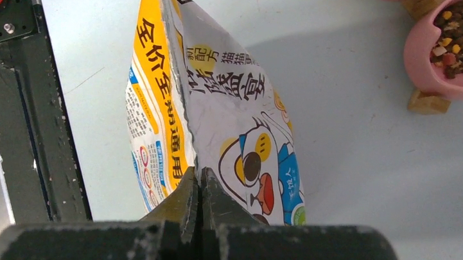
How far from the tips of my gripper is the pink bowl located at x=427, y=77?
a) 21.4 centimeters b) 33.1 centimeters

b

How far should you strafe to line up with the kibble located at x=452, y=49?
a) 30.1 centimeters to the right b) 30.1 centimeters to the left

a

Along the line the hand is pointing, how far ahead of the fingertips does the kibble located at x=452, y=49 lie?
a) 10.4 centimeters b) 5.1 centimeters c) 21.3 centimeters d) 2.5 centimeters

c

